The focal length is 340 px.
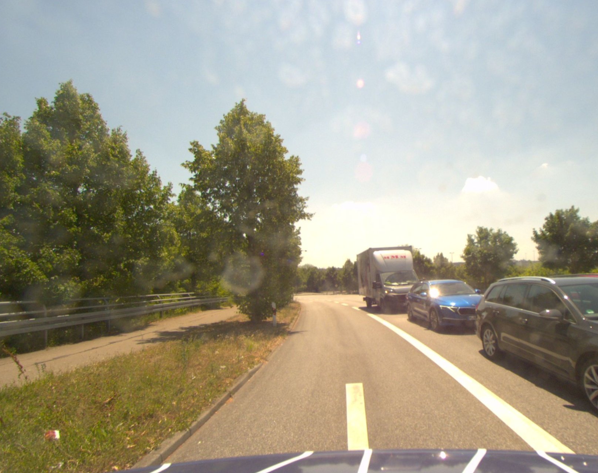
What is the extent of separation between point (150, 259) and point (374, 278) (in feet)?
32.4

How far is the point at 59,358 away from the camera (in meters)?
8.84

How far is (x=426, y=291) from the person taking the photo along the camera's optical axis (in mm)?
9836

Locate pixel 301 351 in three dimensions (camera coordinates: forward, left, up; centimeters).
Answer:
(815, -11, -283)

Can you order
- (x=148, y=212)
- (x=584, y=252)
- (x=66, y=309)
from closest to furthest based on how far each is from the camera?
(x=66, y=309) < (x=148, y=212) < (x=584, y=252)

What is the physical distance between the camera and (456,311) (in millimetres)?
8127

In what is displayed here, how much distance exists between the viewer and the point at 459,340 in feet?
25.4

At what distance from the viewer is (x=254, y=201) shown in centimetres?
1500

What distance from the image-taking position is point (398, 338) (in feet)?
28.8

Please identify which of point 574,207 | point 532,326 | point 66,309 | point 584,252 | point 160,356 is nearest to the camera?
point 532,326

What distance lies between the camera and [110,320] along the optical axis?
12.5 metres

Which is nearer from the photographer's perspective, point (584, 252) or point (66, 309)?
point (66, 309)

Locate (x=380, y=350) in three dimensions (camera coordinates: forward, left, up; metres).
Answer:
(7.41, -1.94, -2.66)

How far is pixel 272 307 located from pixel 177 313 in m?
7.56

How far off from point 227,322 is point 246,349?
313 inches

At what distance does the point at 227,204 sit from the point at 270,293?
364 cm

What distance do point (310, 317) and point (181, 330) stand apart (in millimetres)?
5993

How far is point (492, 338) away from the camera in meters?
5.09

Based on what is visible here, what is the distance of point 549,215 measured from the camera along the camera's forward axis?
3006 cm

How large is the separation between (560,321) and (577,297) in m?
1.77

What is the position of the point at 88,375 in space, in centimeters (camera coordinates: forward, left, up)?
(620, 341, -235)

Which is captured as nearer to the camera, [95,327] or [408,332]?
[408,332]

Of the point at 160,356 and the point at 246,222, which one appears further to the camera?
the point at 246,222
